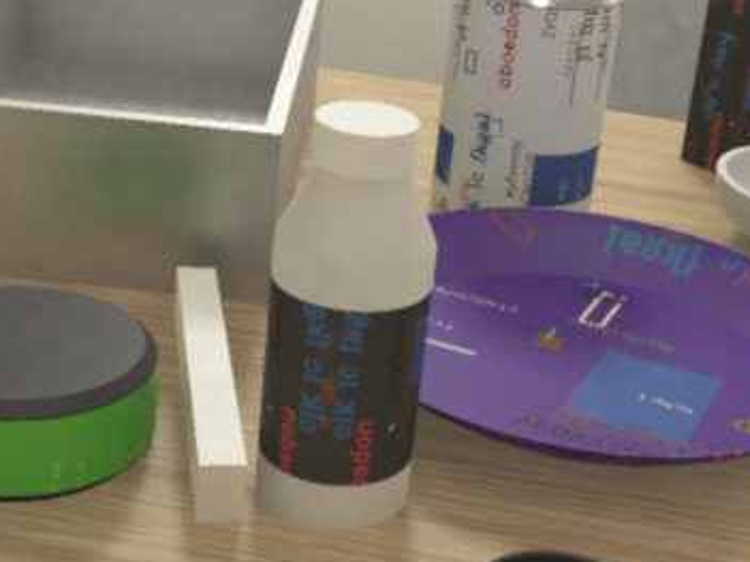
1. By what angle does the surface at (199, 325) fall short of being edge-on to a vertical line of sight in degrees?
90 degrees.
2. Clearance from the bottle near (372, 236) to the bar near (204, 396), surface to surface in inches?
0.2 inches.
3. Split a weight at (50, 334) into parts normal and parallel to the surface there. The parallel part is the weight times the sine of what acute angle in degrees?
0 degrees.
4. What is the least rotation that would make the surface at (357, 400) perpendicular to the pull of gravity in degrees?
90 degrees.
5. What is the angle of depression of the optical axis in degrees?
25 degrees.
